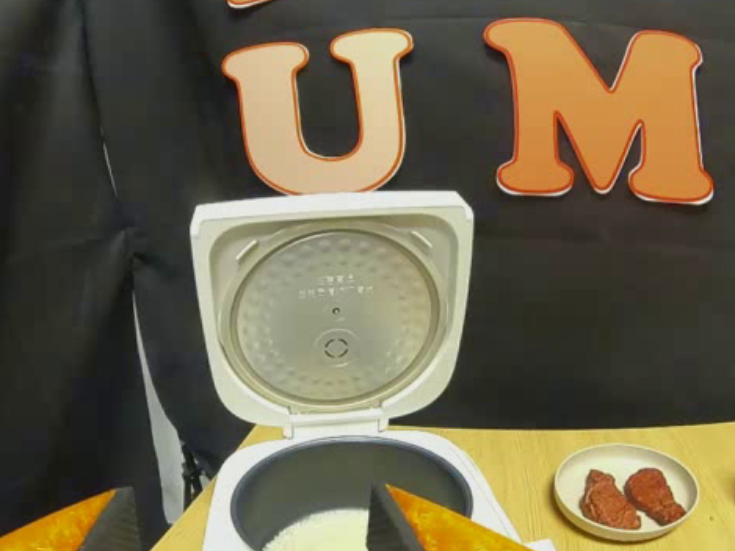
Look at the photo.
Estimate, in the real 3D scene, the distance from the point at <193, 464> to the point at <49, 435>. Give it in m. Estimated: 0.440 metres.
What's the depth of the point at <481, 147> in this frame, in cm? Depth: 72.0 centimetres.
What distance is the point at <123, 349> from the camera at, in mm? Estimated at 932 millimetres.
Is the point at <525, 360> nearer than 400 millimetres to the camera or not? No.
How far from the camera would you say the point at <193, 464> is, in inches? The depth is 42.0 inches.
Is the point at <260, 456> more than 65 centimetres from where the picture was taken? No.
